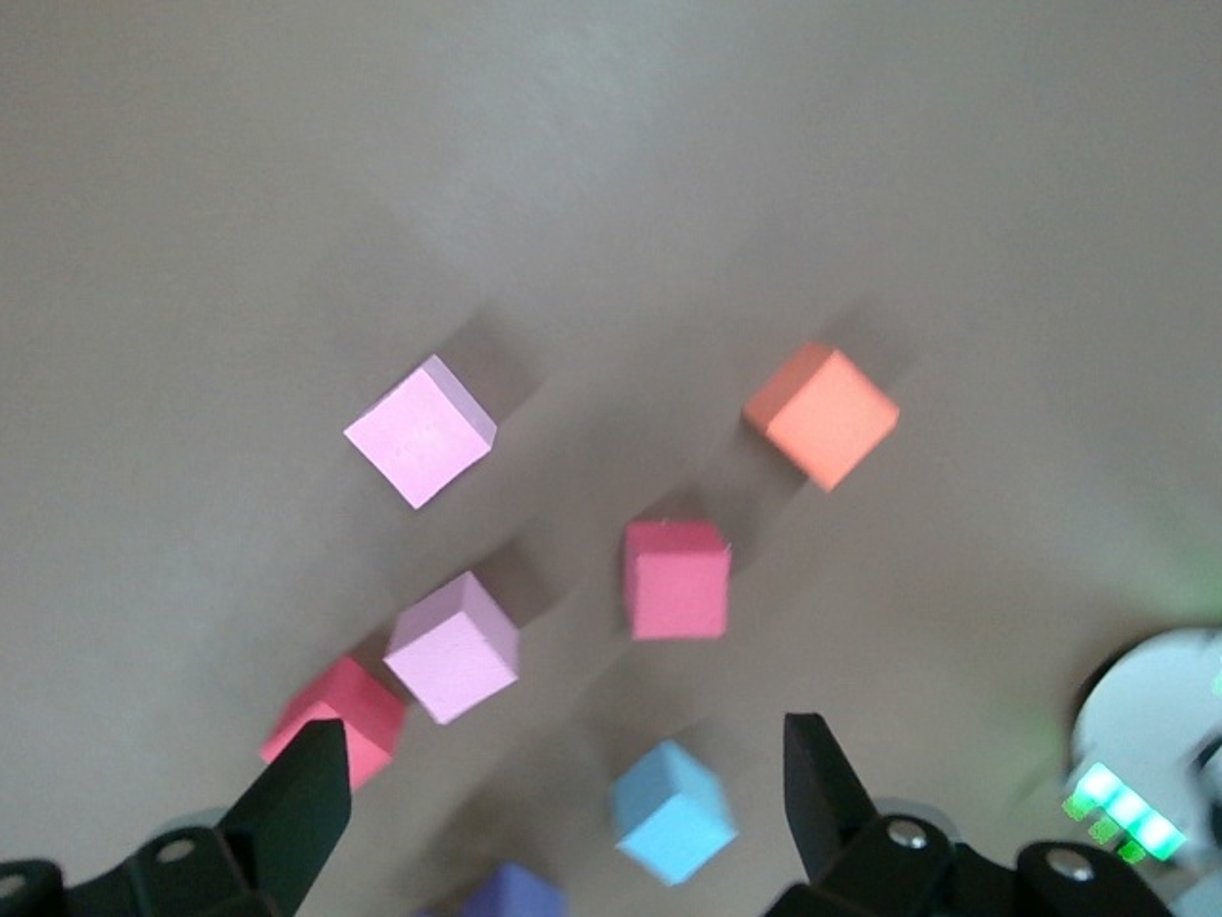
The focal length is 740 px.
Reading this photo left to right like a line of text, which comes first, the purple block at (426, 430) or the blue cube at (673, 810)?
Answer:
the purple block
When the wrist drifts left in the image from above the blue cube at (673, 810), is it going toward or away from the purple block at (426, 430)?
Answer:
toward
